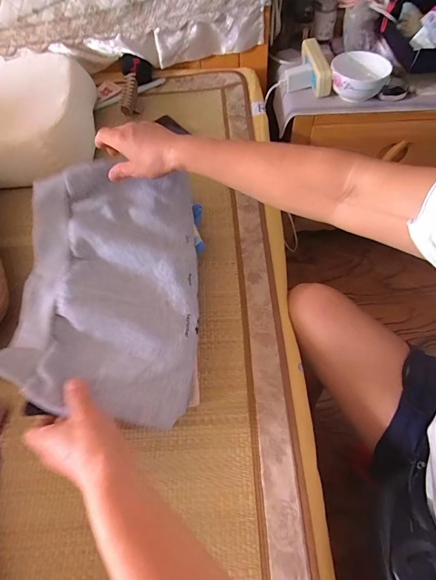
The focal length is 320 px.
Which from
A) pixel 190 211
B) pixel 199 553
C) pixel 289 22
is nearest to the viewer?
pixel 199 553

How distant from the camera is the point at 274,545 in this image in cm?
37.5

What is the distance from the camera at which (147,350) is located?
1.359 ft

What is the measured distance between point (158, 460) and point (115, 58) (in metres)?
0.853

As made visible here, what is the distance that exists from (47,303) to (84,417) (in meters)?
0.156

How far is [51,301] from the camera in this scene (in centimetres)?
41.3

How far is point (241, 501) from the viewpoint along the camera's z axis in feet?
1.306

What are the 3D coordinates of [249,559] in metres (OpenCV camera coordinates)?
(0.036, 0.296, 0.371)

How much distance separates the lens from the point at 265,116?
707mm

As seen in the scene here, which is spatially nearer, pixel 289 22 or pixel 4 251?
pixel 4 251

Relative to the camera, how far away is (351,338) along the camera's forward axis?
468 mm

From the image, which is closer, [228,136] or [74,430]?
[74,430]

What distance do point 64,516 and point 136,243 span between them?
1.115 feet

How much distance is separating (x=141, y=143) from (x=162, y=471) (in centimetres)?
41.2

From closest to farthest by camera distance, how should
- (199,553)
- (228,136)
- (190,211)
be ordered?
(199,553) → (190,211) → (228,136)

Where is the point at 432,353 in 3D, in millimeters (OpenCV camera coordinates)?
(606, 178, 886)

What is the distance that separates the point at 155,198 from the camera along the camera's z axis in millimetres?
504

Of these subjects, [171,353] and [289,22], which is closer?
[171,353]

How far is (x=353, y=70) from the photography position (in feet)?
2.164

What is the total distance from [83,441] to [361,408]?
0.377 metres

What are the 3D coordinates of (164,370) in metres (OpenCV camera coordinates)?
(-0.065, 0.098, 0.409)

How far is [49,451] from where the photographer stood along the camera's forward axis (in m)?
0.319

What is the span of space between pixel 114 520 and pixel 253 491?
0.637ft
